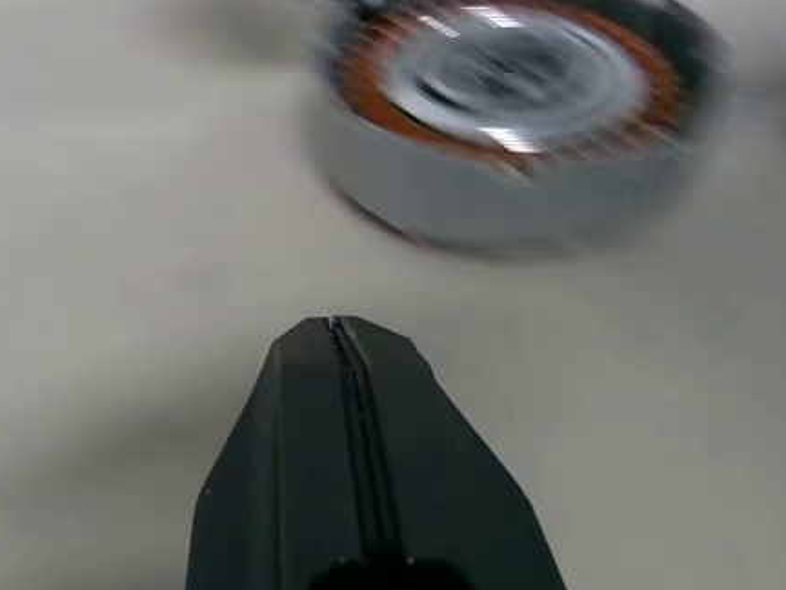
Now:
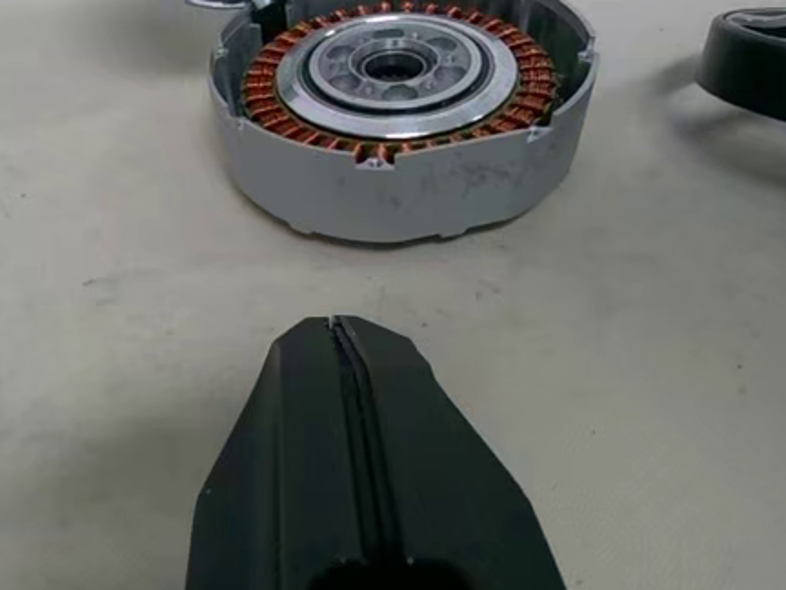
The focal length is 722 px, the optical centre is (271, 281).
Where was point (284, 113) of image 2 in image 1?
[394, 112]
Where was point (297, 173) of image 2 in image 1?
[407, 174]
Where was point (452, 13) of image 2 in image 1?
[572, 20]
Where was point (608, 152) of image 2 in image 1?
[731, 173]
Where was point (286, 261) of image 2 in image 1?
[385, 265]
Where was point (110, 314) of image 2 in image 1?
[199, 307]
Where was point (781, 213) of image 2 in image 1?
out of view
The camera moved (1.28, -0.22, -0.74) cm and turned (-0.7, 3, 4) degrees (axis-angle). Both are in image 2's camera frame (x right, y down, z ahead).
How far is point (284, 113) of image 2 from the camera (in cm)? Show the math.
Same point in image 1: (394, 112)
Lens distortion: small
With the camera's turn undone = (394, 112) rotated by (0.7, -3, -4) degrees = (343, 97)
Disparity in x = 343 − 284 = 59 px
Pixels from centre = 343 − 271 = 72 px
Depth = (focal length × move right − pixels from centre × move ahead) / disparity = (722 × 1.28 − 72 × (-0.74)) / 59 = (924.16 − (-53.28)) / 59 = 977.44 / 59 = 16.6 cm
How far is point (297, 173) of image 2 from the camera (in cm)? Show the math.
Same point in image 1: (407, 174)
Lens distortion: small
With the camera's turn undone = (407, 174) rotated by (0.7, -3, -4) degrees = (360, 158)
Disparity in x = 360 − 297 = 63 px
Pixels from centre = 360 − 271 = 89 px
Depth = (focal length × move right − pixels from centre × move ahead) / disparity = (722 × 1.28 − 89 × (-0.74)) / 63 = (924.16 − (-65.86)) / 63 = 990.02 / 63 = 15.7 cm
